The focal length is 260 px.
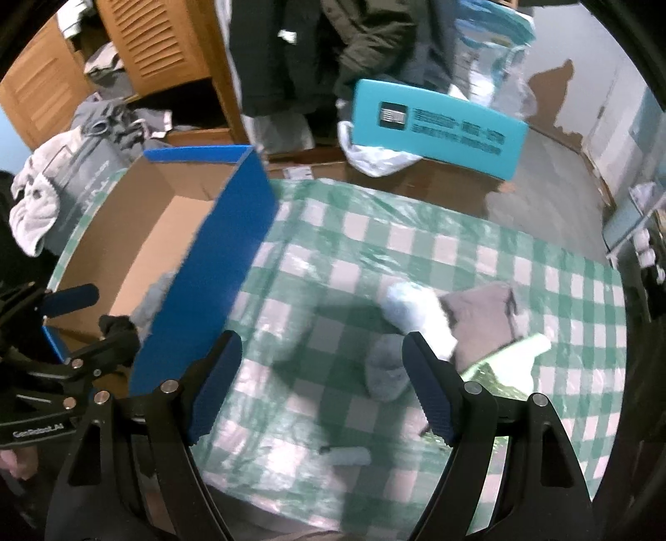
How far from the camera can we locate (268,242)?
0.31 m

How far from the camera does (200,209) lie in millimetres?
361

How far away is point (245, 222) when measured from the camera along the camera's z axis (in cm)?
26.4

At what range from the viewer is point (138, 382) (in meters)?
0.15

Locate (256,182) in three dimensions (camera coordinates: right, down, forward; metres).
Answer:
(-0.071, -0.094, 0.260)

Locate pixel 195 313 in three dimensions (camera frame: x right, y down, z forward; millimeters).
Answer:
(-116, 41, 212)

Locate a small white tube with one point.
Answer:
[350,456]

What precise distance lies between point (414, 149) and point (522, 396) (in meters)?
0.44

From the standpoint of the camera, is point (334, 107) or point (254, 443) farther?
point (334, 107)

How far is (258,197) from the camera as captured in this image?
10.77 inches

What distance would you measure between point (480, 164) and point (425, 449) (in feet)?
1.59

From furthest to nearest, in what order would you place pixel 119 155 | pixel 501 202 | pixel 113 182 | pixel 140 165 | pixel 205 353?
pixel 501 202 > pixel 119 155 > pixel 113 182 > pixel 140 165 > pixel 205 353

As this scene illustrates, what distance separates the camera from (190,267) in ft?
0.63

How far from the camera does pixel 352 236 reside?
1.004ft

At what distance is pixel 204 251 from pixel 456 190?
527mm

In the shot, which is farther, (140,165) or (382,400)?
(140,165)

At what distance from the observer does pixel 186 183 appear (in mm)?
339

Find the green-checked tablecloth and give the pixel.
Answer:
[375,233]

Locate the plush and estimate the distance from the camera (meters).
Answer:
[412, 312], 0.233 meters

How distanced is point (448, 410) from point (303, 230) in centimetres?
26.4
